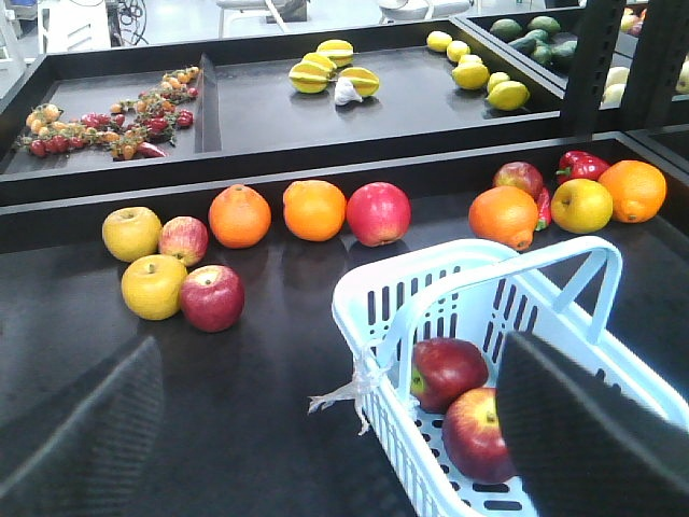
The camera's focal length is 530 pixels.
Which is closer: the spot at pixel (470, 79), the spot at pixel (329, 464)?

the spot at pixel (329, 464)

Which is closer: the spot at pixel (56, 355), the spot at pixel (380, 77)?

the spot at pixel (56, 355)

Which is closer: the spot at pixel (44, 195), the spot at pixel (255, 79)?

the spot at pixel (44, 195)

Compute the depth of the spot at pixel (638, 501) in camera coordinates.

71 millimeters

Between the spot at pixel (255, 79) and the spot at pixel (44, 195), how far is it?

685 millimeters

